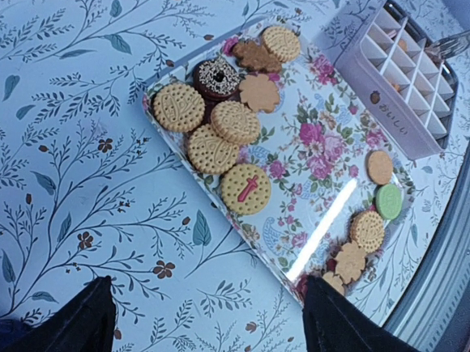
Roughly how long would you say the brown cookie @ [254, 57] is in centimetres?

Around 5.6 cm long.

Can you tell how far the floral tray is from the camera in centimetres?

Roughly 28.1 cm.

